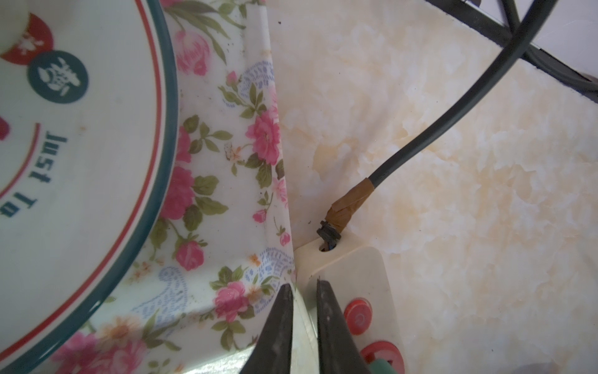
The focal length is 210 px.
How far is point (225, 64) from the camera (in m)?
0.105
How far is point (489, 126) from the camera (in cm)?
17.7
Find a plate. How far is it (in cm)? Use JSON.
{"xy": [88, 75], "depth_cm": 8.2}
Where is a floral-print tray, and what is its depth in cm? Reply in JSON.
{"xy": [185, 309], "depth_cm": 10.4}
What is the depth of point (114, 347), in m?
0.094
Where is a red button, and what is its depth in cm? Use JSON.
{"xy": [358, 310], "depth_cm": 10.4}
